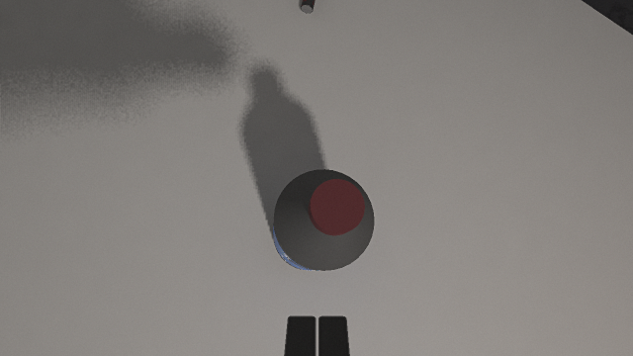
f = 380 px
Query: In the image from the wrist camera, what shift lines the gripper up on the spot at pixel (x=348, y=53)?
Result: right: 1.3 inches / up: 1.8 inches
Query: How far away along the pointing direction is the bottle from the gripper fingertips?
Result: 3.1 inches
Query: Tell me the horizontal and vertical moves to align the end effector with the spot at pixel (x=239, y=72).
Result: left: 3.3 inches / up: 1.2 inches
